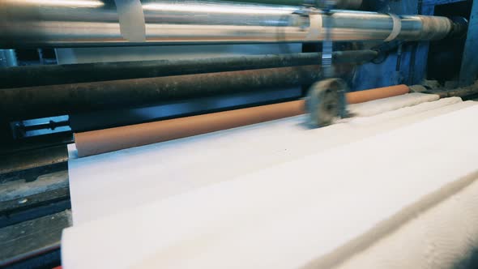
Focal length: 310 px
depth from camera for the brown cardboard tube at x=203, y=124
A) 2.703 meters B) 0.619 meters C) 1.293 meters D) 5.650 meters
C
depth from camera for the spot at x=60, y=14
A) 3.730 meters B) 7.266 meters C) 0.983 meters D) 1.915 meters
C
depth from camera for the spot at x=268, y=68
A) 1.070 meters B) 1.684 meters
B
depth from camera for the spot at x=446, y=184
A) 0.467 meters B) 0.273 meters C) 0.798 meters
C
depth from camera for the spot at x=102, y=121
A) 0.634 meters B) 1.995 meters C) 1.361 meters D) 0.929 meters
C
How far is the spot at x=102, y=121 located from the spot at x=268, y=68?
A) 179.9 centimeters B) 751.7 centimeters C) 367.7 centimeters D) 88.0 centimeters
D
